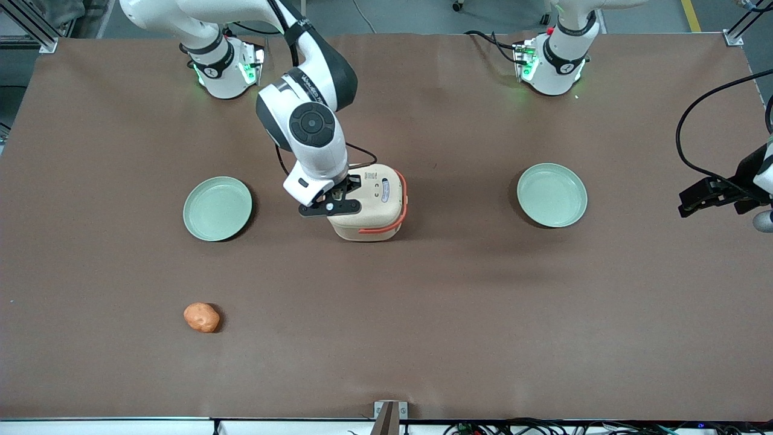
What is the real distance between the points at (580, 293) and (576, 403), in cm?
27.0
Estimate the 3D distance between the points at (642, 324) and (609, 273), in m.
0.15
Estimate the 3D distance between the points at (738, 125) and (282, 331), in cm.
149.0
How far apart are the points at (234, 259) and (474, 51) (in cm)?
102.0
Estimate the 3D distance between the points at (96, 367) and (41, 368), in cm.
14.1
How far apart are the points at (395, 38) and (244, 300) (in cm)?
97.1
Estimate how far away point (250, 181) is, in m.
1.19
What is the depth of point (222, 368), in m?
1.01
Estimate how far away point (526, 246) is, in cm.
110.1
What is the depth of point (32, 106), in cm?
129.1
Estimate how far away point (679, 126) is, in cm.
123.2
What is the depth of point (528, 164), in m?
1.19
